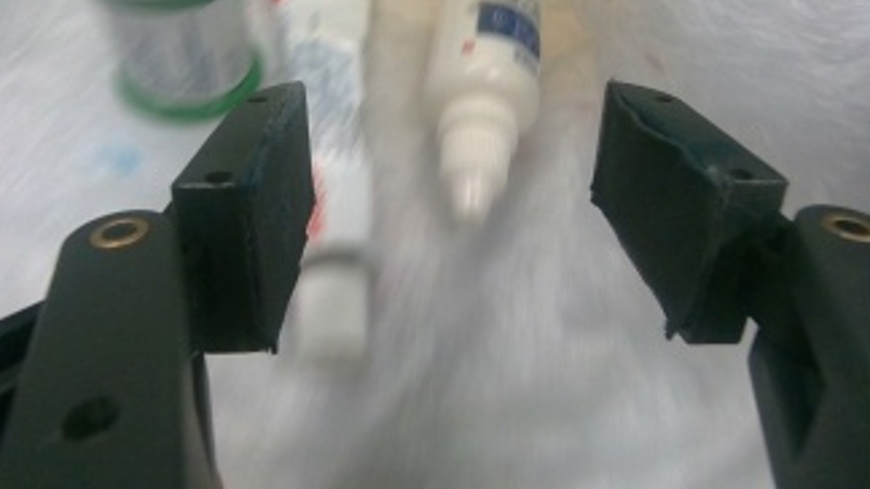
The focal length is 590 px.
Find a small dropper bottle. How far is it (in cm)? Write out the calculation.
Pixel: (481, 57)
Endpoints: (428, 87), (538, 93)
Size in pixels = √((538 - 428)² + (93 - 87)²) = 110 px
Physical size ≈ 3.0 cm
Depth = focal length · physical size / size in pixels = 590 · 3.0 / 110 = 16.1 cm
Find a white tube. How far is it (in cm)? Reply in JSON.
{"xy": [326, 98], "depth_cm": 14.9}
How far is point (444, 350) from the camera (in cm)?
12.9
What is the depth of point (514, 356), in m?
0.13
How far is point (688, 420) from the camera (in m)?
0.13
